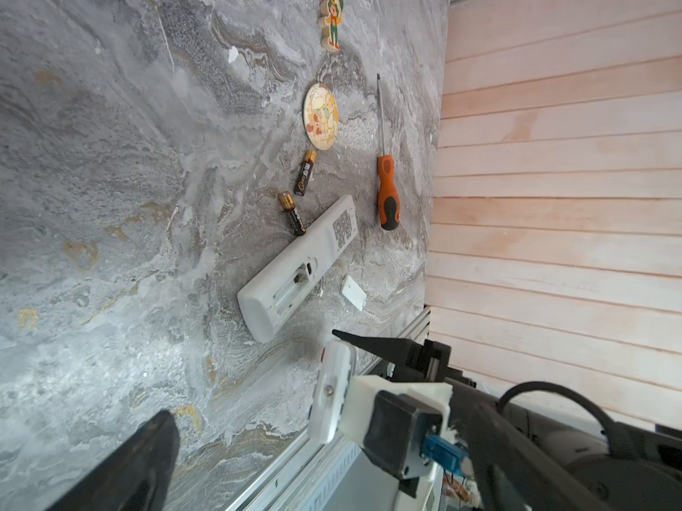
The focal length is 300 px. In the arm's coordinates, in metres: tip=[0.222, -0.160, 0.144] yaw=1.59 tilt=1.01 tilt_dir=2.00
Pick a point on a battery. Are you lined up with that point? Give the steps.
Battery: at (308, 164)
Going straight down, the gripper lands at: (121, 334)
Gap right in the picture ≈ 0.161 m
Gap up in the picture ≈ 0.107 m
Picture right, in the arm's axes = (cos(yaw), sin(yaw)) = (cos(1.59), sin(1.59)) = (-0.019, 1.000)
Picture up, in the arm's axes = (-sin(yaw), cos(yaw)) = (-1.000, -0.019)
Move = gap right · picture right + gap up · picture up = 0.161 · (-0.019, 1.000) + 0.107 · (-1.000, -0.019) = (-0.110, 0.159) m
New position = tip + move = (0.222, -0.160) + (-0.110, 0.159) = (0.112, -0.001) m
Distance to move = √((-0.110)² + 0.159²) = 0.193 m
Lined up (within 0.02 m)? 0.193 ≥ 0.02, so no
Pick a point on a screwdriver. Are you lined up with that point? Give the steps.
Screwdriver: at (387, 195)
Going straight down, the gripper lands at: (121, 334)
Gap right in the picture ≈ 0.343 m
Gap up in the picture ≈ 0.088 m
Picture right, in the arm's axes = (cos(yaw), sin(yaw)) = (cos(1.59), sin(1.59)) = (-0.019, 1.000)
Picture up, in the arm's axes = (-sin(yaw), cos(yaw)) = (-1.000, -0.019)
Move = gap right · picture right + gap up · picture up = 0.343 · (-0.019, 1.000) + 0.088 · (-1.000, -0.019) = (-0.095, 0.341) m
New position = tip + move = (0.222, -0.160) + (-0.095, 0.341) = (0.127, 0.181) m
Distance to move = √((-0.095)² + 0.341²) = 0.354 m
Lined up (within 0.02 m)? 0.354 ≥ 0.02, so no
